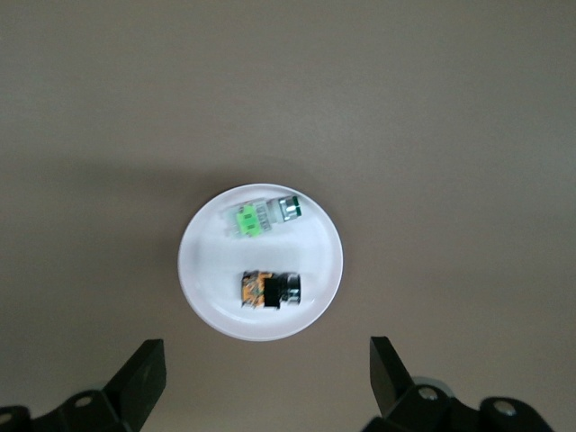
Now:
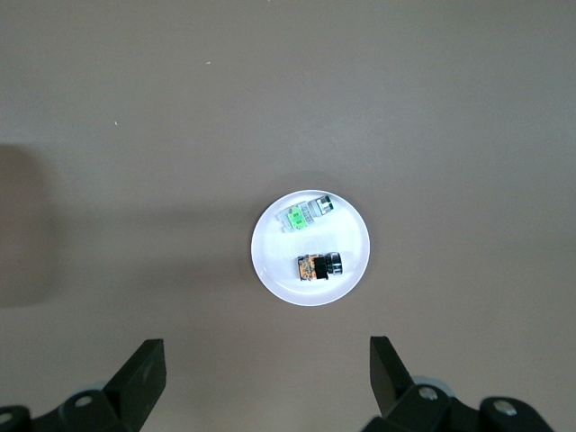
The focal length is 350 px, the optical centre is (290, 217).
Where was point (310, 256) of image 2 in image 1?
[261, 275]
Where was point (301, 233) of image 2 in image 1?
[253, 241]
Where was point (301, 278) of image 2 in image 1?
[244, 302]
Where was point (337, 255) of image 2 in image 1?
[297, 277]
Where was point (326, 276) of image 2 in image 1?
[277, 305]
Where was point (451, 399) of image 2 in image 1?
on the gripper
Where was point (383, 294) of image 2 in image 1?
[350, 334]
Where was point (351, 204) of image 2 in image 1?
[325, 212]
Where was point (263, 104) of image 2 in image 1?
[224, 53]
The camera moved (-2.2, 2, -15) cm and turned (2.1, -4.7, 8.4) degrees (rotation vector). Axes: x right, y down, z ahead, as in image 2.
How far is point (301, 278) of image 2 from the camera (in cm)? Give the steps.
Match in image 1: (244, 302)
Lens distortion: small
Corrected for the turn = (244, 302) rotated by (-2.1, 4.7, -8.4) degrees = (286, 319)
Disparity in y = 319 − 278 = 41 px
Pixels from centre = 319 − 217 = 102 px
Depth = (focal length × move down − pixels from centre × move ahead) ÷ disparity = (350 × 2 − 102 × (-15)) ÷ 41 = (700 − (-1530)) ÷ 41 = 2230 ÷ 41 = 54.4 cm
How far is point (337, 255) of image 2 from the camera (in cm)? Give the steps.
Match in image 1: (297, 277)
Lens distortion: small
Corrected for the turn = (297, 277) rotated by (-2.1, 4.7, -8.4) degrees = (336, 287)
Disparity in y = 287 − 255 = 32 px
Pixels from centre = 287 − 217 = 70 px
Depth = (focal length × move down − pixels from centre × move ahead) ÷ disparity = (350 × 2 − 70 × (-15)) ÷ 32 = (700 − (-1050)) ÷ 32 = 1750 ÷ 32 = 54.7 cm
